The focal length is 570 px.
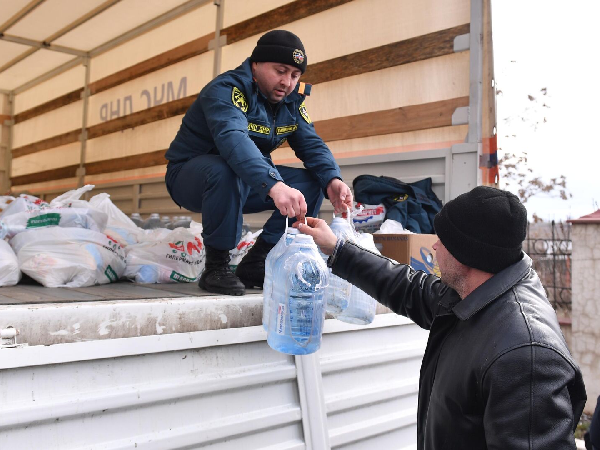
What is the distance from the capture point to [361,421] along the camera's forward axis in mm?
2345

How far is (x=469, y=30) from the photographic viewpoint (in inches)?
130

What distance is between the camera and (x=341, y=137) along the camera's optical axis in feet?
13.4

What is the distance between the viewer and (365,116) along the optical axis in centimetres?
390

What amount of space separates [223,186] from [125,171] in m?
4.55

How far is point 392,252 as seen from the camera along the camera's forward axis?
10.2 feet

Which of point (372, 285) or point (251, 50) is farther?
point (251, 50)

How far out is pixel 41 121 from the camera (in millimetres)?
8718

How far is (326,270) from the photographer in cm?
202

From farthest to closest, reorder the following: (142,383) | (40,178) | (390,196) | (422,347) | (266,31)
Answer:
(40,178) → (266,31) → (390,196) → (422,347) → (142,383)

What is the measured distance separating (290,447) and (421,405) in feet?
2.12

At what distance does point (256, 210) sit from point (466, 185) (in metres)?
1.30

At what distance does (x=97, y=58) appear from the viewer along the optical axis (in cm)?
722

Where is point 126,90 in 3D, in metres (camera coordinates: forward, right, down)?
(6.60, -1.99, -1.55)

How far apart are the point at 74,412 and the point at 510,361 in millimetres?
1179

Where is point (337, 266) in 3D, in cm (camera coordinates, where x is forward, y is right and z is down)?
(206, 14, 15)

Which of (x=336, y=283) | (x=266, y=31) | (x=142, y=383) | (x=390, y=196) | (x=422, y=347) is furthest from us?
(x=266, y=31)

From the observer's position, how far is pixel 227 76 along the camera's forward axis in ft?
8.26

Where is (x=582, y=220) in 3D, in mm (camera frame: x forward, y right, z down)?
(6361, 3228, -50)

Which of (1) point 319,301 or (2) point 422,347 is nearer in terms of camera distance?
(1) point 319,301

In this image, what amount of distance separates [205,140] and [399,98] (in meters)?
1.55

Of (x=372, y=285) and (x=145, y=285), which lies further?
(x=145, y=285)

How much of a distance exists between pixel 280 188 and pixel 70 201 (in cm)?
198
